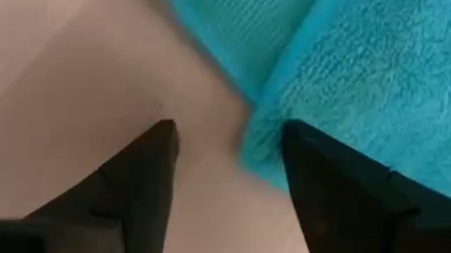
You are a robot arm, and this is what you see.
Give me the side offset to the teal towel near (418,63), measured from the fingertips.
6.8 cm to the right
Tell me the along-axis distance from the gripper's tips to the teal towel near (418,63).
about 2.8 cm
